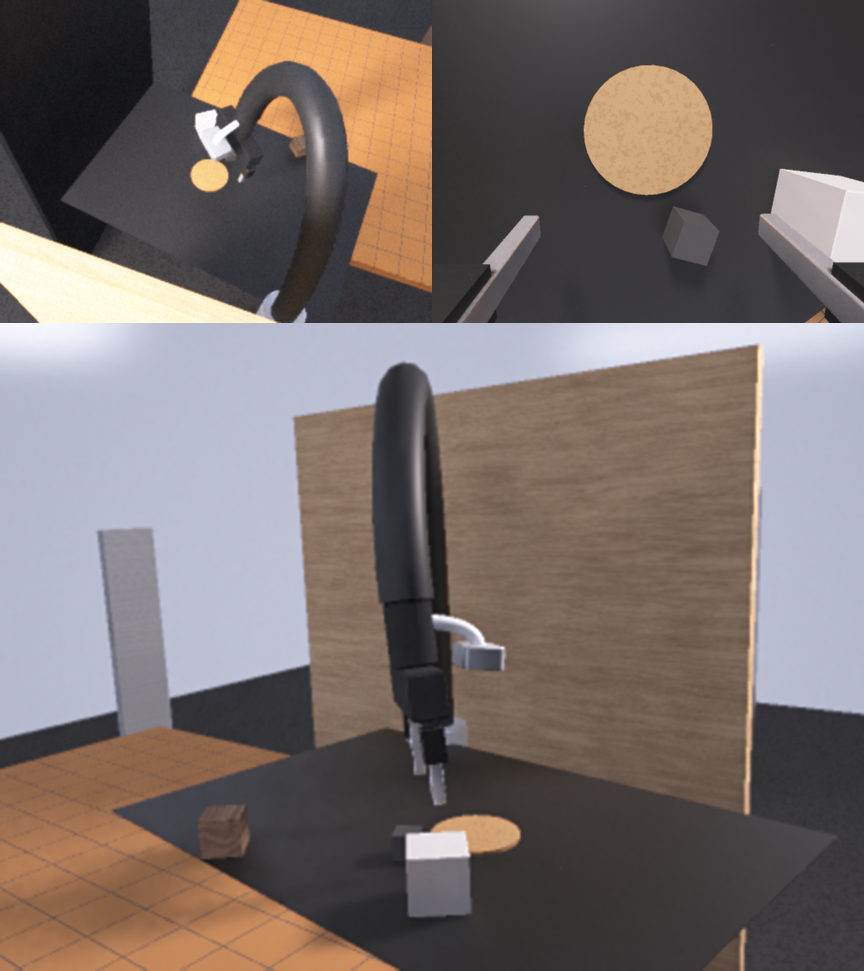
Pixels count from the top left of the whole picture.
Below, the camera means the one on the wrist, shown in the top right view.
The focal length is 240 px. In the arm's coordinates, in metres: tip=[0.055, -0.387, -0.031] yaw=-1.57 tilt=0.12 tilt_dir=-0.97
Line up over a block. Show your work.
Block: at (690, 236)
Spot straight below the gripper: (636, 192)
Gap right in the image: about 0.032 m
Gap up in the image: about -0.023 m
Image right, in the arm's axes = (cos(yaw), sin(yaw)) = (cos(-1.57), sin(-1.57)) = (0.001, -1.000)
Image up, in the arm's axes = (-sin(yaw), cos(yaw)) = (1.000, 0.001)
Move = gap right * image right + gap up * image up = 0.032 * (0.001, -1.000) + (-0.023) * (1.000, 0.001) = (-0.023, -0.032) m
Target = tip + move = (0.055, -0.387) + (-0.023, -0.032) = (0.032, -0.419) m
Distance to move = sqrt((-0.023)^2 + (-0.032)^2) = 0.039 m
Already lined up (within 0.02 m)? 0.039 >= 0.02, so no
